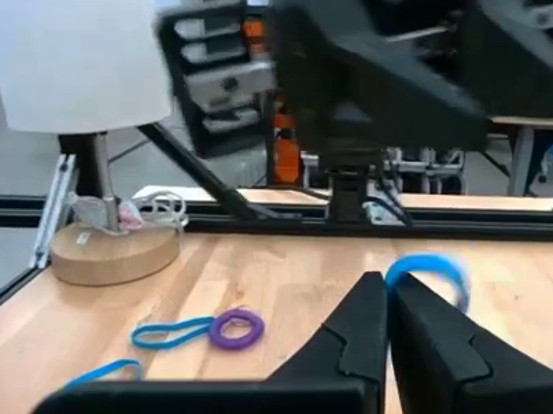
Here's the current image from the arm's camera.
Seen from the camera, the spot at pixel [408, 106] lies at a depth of 13 cm.
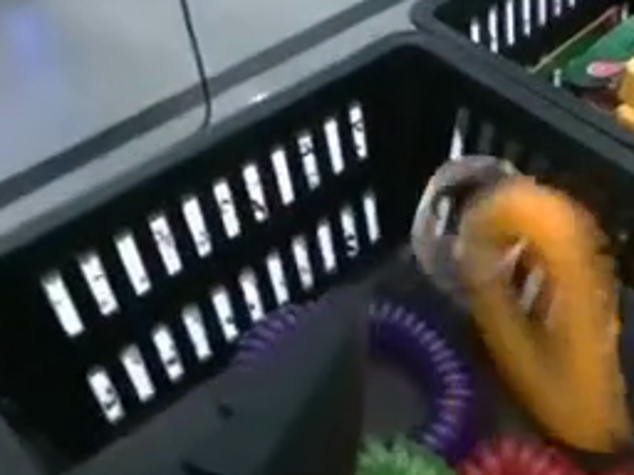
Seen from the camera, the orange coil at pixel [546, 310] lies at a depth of 15 cm.
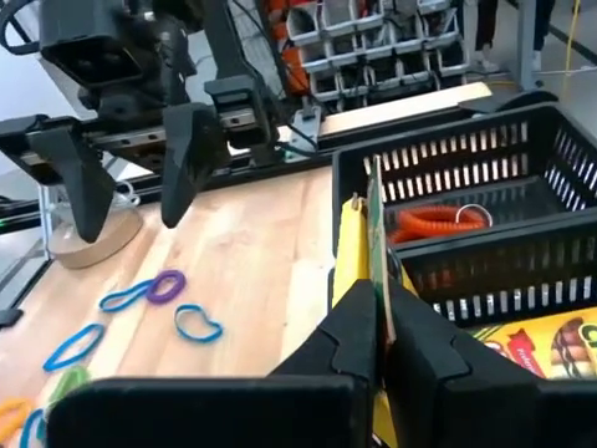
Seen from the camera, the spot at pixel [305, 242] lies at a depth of 53 cm.
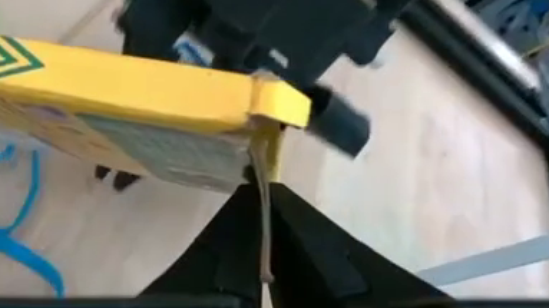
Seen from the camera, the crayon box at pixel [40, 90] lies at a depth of 7 cm.
